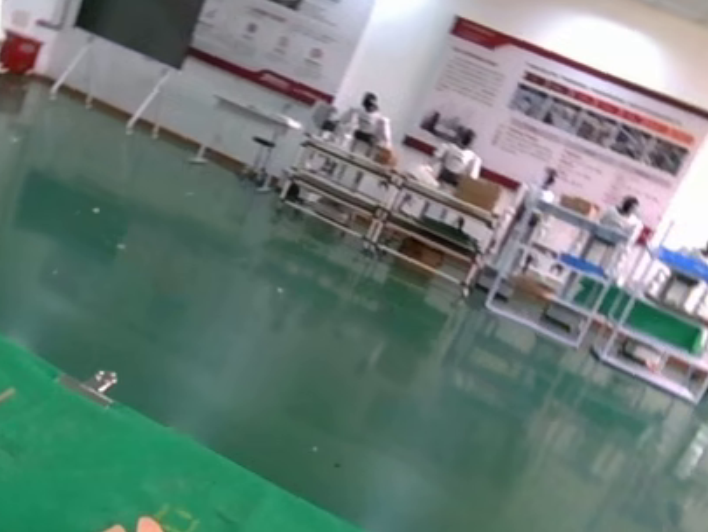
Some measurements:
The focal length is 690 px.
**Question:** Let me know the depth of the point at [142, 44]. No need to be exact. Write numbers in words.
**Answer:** six hundred fifty-two centimetres

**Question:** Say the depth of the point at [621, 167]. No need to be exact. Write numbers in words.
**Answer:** six hundred ten centimetres

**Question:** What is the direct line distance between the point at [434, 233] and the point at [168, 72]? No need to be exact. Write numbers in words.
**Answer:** three hundred two centimetres

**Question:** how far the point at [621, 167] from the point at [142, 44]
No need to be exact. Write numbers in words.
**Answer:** four hundred fifty-four centimetres

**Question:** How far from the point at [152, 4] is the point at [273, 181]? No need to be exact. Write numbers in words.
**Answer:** two hundred seven centimetres

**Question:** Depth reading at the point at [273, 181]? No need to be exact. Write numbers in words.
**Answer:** six hundred forty centimetres

